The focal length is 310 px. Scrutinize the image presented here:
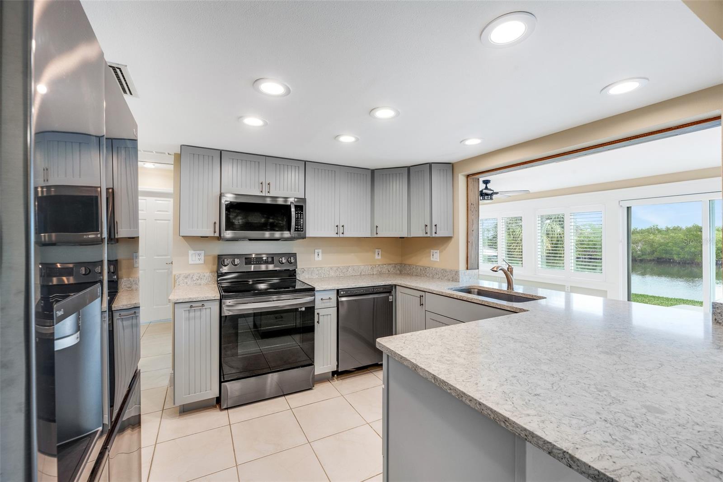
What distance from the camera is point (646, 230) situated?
4.17 meters

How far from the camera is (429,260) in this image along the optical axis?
12.2ft

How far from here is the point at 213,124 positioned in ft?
7.32

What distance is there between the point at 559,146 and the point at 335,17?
6.69 feet

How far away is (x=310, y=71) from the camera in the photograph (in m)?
1.54

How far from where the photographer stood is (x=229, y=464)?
187 cm

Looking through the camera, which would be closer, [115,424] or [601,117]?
[115,424]

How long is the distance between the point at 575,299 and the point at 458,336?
1.39 m

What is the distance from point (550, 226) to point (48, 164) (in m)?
6.13

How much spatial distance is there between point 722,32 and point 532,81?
0.66m

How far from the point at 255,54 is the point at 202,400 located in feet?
8.41

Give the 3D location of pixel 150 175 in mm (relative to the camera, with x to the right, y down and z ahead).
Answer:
(-2998, -932, 4344)

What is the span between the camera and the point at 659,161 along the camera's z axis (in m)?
3.32

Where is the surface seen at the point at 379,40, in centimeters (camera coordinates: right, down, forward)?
(8, -86, 131)

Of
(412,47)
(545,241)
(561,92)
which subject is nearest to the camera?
(412,47)

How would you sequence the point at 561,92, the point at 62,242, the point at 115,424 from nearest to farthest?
1. the point at 62,242
2. the point at 115,424
3. the point at 561,92

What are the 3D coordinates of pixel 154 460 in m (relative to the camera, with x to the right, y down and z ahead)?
(-1.28, 1.35, 1.88)

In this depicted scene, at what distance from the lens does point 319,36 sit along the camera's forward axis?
1.29 meters

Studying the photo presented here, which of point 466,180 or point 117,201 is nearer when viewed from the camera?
point 117,201

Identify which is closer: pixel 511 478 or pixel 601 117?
pixel 511 478

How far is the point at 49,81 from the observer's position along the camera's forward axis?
43 centimetres

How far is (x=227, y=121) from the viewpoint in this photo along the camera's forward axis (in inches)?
85.4

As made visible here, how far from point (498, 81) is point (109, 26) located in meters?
1.78
